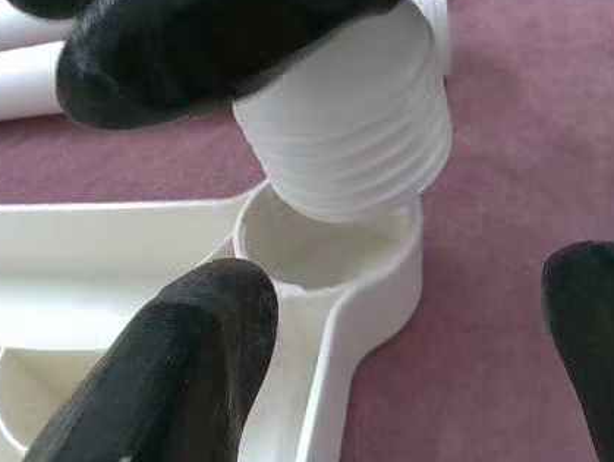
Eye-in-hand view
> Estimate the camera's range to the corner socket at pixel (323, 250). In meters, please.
0.187 meters
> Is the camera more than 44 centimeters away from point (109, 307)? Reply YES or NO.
NO
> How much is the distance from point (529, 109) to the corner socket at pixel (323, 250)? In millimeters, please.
123 millimeters
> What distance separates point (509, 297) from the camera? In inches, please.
7.4 inches
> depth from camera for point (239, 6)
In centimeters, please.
6.8 centimeters
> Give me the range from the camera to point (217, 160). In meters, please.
0.262 meters
